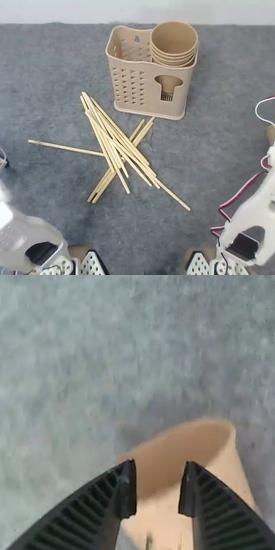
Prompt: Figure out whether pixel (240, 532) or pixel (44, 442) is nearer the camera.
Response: Pixel (240, 532)

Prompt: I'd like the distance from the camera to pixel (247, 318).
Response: Approx. 7.9 inches

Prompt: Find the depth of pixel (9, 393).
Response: Approx. 8.4 inches

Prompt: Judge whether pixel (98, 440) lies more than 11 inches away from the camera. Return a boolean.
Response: False

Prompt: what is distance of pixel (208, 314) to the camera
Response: Approx. 7.9 inches

